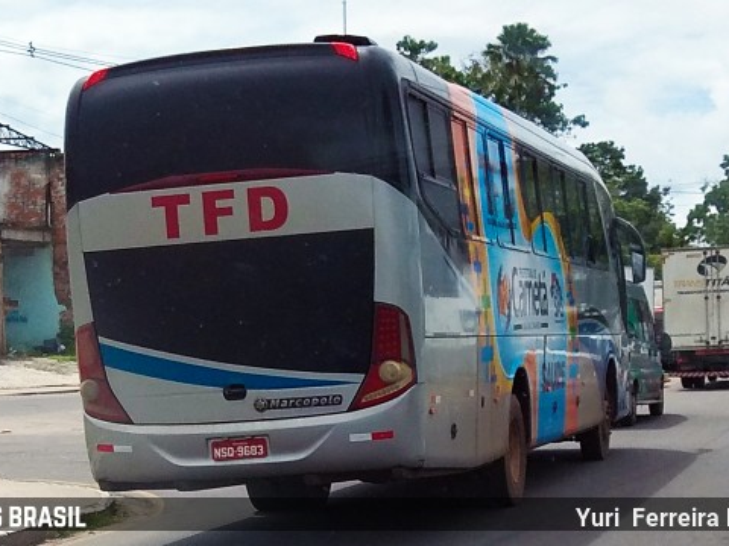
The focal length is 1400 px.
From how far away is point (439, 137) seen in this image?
11.0 m

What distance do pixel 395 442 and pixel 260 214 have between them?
1.85 m

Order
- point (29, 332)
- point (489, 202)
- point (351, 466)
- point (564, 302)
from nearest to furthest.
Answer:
1. point (351, 466)
2. point (489, 202)
3. point (564, 302)
4. point (29, 332)

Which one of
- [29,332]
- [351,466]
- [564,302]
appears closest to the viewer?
[351,466]

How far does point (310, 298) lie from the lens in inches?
387

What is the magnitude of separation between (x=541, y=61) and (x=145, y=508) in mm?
57920

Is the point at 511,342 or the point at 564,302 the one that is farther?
the point at 564,302

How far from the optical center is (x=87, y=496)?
1348cm

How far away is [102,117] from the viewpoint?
10298 mm

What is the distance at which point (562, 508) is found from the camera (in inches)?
495

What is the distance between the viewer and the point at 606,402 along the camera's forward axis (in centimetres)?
1741

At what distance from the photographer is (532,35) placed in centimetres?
7121

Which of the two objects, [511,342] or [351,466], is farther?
[511,342]

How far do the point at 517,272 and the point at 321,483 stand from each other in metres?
3.62

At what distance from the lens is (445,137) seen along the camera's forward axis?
1113 cm

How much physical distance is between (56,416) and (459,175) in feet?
55.6

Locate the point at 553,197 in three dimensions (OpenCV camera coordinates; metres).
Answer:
(2.00, -0.79, 14.84)

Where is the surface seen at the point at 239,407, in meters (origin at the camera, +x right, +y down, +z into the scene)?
(-0.88, 0.94, 9.83)

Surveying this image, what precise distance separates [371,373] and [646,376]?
14.8m

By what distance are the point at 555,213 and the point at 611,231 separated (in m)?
3.89

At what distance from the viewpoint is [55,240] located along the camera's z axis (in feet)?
144

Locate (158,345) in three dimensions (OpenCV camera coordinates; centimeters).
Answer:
(-147, 52, 1002)

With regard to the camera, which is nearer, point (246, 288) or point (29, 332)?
point (246, 288)
